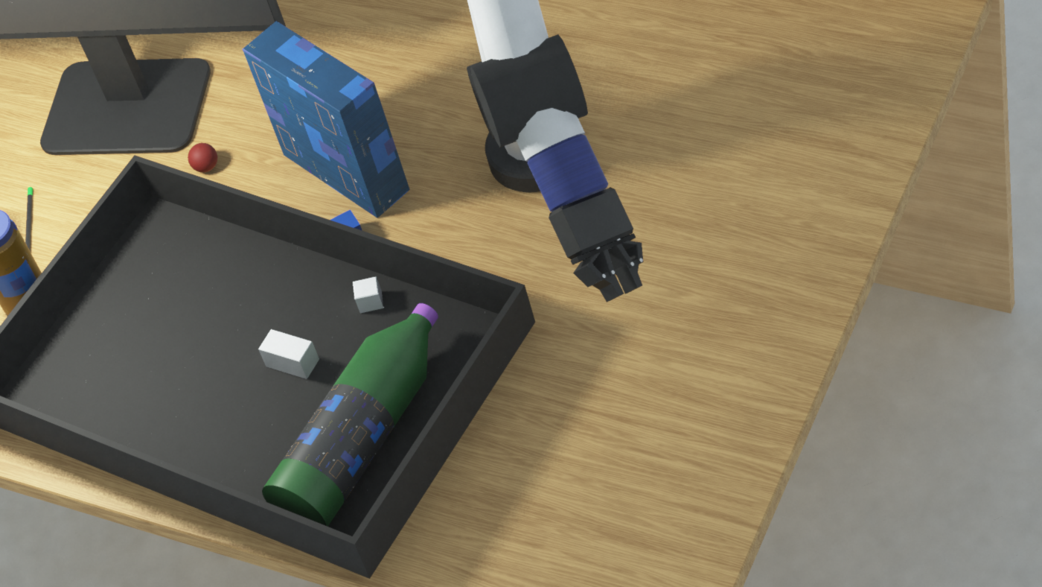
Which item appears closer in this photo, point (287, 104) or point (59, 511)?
point (287, 104)

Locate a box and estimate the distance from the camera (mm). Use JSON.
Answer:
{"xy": [327, 118], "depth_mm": 3011}

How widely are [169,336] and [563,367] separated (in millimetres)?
520

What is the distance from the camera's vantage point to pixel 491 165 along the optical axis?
3.102 meters

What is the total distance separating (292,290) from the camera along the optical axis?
307.0cm

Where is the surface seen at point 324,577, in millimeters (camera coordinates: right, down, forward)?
(-229, 331, 2800)

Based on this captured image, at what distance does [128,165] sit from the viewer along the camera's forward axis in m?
3.159

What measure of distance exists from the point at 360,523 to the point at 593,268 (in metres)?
0.435

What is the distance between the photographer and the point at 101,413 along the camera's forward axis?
300.2 cm

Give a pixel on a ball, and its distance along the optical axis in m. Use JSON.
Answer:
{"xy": [202, 157], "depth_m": 3.201}

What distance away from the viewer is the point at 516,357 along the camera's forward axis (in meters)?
2.941

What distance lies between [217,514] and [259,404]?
16.4 cm

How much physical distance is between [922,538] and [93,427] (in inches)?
48.70

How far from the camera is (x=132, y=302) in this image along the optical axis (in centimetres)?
310.7

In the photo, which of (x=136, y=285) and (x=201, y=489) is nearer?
(x=201, y=489)

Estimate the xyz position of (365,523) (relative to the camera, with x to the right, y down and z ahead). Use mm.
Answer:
(-177, 262, 2738)

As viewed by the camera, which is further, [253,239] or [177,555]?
[177,555]

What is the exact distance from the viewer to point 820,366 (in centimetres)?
285.1

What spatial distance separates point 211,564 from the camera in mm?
3690
